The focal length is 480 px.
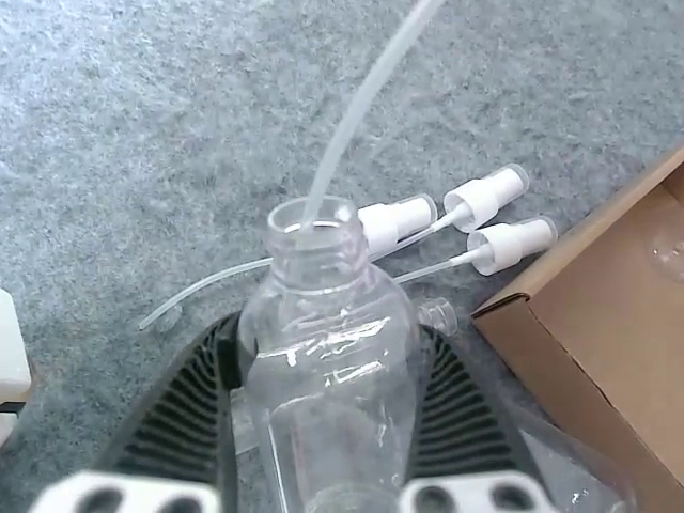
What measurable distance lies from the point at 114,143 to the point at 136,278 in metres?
0.07

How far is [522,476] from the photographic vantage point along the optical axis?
8.0cm

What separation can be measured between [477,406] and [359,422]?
0.04 m

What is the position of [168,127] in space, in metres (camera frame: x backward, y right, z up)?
(-0.246, -0.093, 0.066)

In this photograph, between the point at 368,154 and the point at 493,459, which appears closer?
the point at 493,459

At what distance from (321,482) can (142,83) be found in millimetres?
216

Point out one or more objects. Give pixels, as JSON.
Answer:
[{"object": "thin dip tube", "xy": [363, 107]}, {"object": "clear bottle", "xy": [321, 310]}]

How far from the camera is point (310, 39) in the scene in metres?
0.28

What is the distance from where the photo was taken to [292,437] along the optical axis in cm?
12.8

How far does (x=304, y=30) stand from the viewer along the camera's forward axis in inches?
11.05

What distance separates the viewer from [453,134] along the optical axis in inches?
11.10

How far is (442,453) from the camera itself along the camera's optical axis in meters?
0.09

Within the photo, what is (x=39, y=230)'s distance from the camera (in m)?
0.23

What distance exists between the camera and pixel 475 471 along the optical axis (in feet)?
0.27

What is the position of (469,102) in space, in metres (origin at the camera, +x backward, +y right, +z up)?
(-0.291, 0.071, 0.094)

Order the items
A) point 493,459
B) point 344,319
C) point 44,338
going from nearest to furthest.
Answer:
point 493,459 → point 344,319 → point 44,338

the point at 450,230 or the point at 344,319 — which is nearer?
the point at 344,319

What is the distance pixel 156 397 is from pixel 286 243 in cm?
4.9
